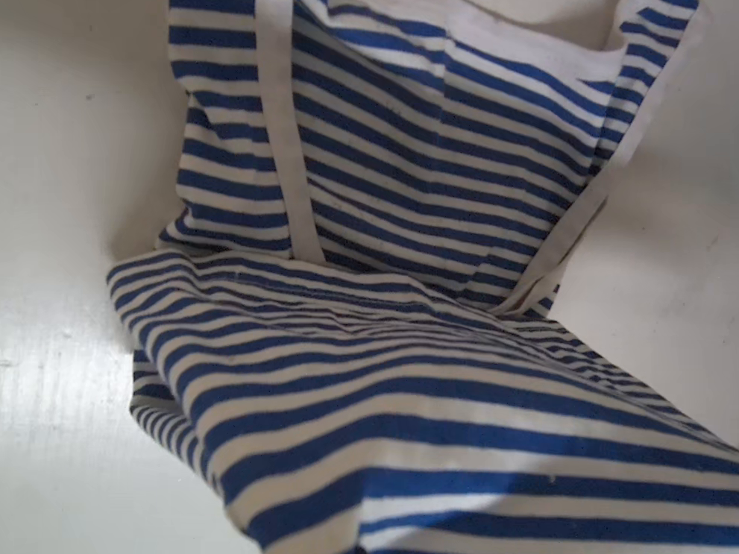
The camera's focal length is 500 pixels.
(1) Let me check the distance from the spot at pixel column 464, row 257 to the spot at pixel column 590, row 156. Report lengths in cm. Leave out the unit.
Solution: 8.1
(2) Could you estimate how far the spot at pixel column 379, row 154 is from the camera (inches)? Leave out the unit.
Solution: 8.1
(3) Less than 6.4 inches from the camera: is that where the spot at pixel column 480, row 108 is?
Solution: No.
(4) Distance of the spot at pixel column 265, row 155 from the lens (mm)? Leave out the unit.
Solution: 176
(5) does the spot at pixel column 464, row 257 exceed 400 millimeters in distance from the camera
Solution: No.
